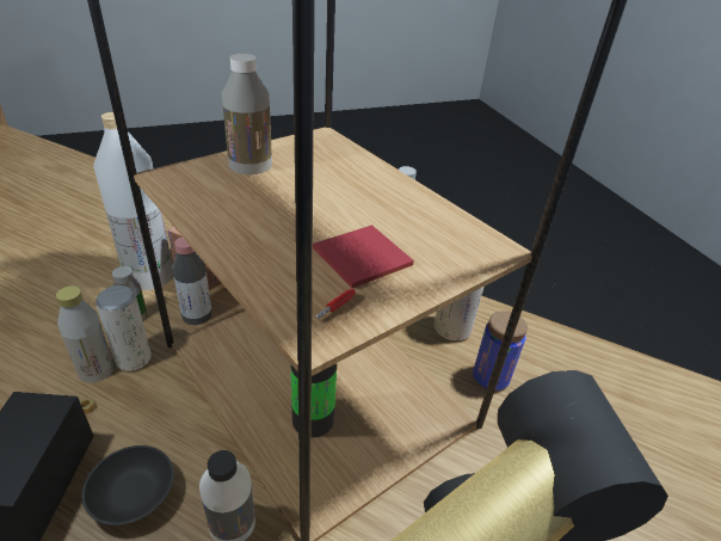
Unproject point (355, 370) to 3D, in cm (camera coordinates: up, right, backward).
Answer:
(-15.8, -0.9, -83.7)

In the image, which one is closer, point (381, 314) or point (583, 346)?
point (381, 314)

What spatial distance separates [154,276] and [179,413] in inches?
7.93

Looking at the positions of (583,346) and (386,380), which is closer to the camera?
(386,380)

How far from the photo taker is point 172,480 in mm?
655

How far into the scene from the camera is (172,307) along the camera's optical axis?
93.6 centimetres

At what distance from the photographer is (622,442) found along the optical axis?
0.398 m

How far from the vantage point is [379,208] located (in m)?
0.646

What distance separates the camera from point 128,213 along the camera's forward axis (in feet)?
2.847

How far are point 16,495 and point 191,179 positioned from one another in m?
0.402

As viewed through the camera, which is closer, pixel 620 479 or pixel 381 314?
pixel 620 479

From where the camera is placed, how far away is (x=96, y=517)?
0.613 meters

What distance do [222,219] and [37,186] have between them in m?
0.867

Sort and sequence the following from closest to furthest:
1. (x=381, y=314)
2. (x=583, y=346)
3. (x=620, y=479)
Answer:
1. (x=620, y=479)
2. (x=381, y=314)
3. (x=583, y=346)

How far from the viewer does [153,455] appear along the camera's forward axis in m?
0.688

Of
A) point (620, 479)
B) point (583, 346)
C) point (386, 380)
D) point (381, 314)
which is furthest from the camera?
point (583, 346)

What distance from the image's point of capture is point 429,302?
513mm

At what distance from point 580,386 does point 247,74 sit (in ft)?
1.617

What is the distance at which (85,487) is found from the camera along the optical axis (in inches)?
25.21

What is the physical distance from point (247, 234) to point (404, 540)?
1.137 ft

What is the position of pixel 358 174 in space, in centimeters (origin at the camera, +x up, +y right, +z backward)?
(12.7, -0.3, -71.0)

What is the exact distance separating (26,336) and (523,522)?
0.821 m

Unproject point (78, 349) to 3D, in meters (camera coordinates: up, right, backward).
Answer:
(-0.112, -0.401, -0.751)
